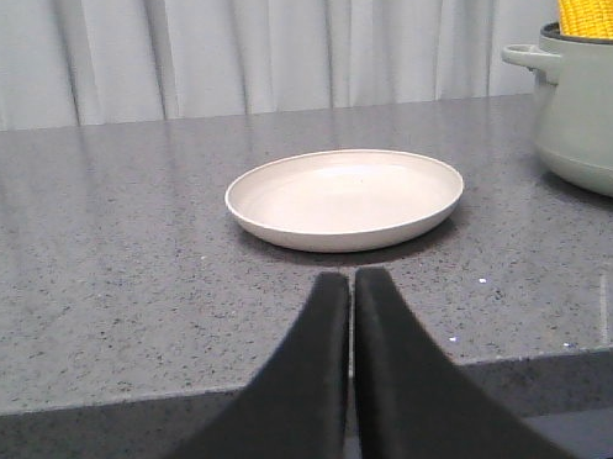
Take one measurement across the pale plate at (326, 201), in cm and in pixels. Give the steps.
True span ≈ 18.9 cm
Edge pixels: (230, 208), (460, 193)
Span in the image = √((460 − 230)² + (208 − 193)²) = 230 px
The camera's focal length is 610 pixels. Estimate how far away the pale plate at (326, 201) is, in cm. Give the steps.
Depth = focal length × true span / span in the image = 610 × 18.9 / 230 = 50.1 cm
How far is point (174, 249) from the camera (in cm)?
47.5
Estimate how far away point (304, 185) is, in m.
0.564
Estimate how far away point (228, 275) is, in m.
0.429
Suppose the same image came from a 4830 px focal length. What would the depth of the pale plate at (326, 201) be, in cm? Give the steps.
Depth = focal length × true span / span in the image = 4830 × 18.9 / 230 = 396.9 cm
